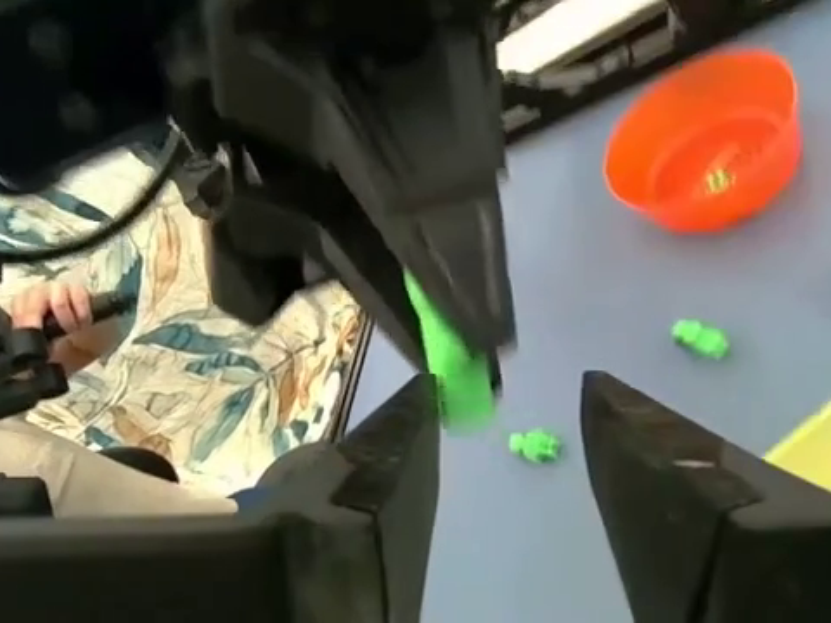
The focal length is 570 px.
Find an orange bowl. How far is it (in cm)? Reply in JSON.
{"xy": [712, 141], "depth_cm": 38.2}
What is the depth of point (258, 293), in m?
0.186
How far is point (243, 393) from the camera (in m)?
2.180
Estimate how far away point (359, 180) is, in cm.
10.6
